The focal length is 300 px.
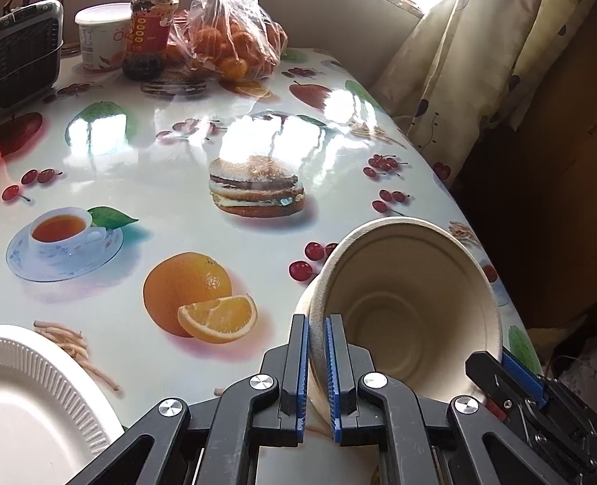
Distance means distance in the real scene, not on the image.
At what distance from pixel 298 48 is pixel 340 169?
1.328ft

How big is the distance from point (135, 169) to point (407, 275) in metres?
0.24

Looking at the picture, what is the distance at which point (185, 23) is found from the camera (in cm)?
34.0

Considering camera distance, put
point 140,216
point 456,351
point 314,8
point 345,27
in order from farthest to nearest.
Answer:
point 345,27
point 314,8
point 140,216
point 456,351

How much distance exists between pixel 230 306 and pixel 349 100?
402 millimetres

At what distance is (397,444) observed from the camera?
0.173 feet

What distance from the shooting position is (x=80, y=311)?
0.16 metres

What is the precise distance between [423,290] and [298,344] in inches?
4.57

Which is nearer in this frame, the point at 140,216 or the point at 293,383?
the point at 293,383

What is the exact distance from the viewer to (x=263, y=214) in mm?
258

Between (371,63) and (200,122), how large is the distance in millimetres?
600

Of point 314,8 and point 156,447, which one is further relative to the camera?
point 314,8

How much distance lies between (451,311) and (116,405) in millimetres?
225

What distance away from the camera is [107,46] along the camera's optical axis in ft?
0.91

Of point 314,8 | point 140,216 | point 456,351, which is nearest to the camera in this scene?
point 456,351

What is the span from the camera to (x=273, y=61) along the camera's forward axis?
397mm

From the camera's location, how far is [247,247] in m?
0.23

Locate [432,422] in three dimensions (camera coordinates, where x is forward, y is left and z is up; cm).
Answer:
(6.4, -3.6, -4.9)

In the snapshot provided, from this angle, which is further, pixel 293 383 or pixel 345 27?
pixel 345 27

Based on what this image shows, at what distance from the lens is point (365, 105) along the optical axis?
1.504 feet

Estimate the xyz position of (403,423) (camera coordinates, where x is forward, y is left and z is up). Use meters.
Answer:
(0.059, -0.025, -0.045)

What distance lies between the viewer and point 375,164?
373 millimetres

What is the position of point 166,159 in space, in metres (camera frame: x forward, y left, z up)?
(0.256, 0.127, 0.080)
